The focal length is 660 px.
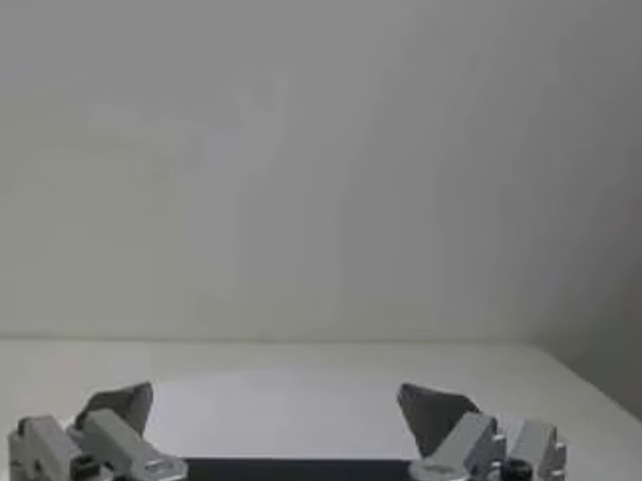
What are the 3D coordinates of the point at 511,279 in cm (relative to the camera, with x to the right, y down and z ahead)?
(17.9, 3.7, 64.9)

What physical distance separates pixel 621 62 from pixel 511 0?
114 mm

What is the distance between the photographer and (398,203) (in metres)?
0.625

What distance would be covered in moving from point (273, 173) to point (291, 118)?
5.3 centimetres

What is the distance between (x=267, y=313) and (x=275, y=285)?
1.12 inches

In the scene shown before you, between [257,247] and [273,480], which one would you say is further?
[257,247]

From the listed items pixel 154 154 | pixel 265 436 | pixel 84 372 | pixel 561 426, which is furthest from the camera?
pixel 154 154

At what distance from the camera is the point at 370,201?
0.622m

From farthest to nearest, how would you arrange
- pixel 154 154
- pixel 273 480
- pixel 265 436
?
pixel 154 154 → pixel 265 436 → pixel 273 480

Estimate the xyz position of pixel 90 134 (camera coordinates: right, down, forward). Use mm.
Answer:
(-213, -98, 589)

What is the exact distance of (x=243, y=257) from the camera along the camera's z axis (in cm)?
62.0

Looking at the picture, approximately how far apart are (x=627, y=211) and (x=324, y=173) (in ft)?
0.934

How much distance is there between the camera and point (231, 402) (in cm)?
44.7

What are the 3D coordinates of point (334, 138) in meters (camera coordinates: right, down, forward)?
(0.011, -0.093, 0.609)

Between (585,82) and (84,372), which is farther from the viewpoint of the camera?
(585,82)

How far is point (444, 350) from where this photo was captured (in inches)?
24.95

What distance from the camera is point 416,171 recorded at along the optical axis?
62.1 cm

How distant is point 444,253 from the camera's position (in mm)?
638

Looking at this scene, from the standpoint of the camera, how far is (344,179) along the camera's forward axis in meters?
0.616

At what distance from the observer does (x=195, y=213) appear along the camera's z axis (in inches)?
23.98

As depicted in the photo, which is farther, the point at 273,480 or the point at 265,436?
the point at 265,436

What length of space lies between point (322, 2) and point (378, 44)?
0.061 meters

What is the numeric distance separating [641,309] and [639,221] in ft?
0.281
